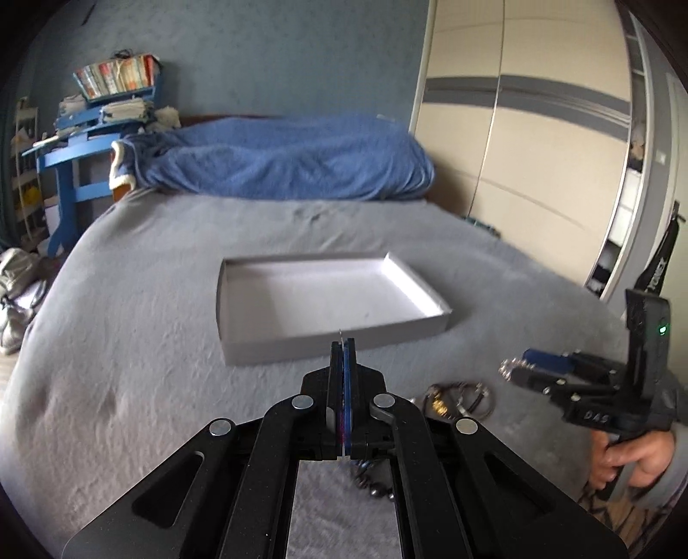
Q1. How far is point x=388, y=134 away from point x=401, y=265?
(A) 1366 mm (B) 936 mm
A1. (B) 936 mm

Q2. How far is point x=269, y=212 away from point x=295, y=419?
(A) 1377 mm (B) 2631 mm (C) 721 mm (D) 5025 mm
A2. (C) 721 mm

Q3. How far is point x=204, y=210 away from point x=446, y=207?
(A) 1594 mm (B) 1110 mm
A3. (A) 1594 mm

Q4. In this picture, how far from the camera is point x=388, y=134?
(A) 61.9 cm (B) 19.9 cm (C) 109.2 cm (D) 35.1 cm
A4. (C) 109.2 cm

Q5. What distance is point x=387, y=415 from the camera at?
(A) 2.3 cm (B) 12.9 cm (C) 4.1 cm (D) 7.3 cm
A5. (D) 7.3 cm

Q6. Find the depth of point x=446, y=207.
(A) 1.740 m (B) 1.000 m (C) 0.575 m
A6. (A) 1.740 m

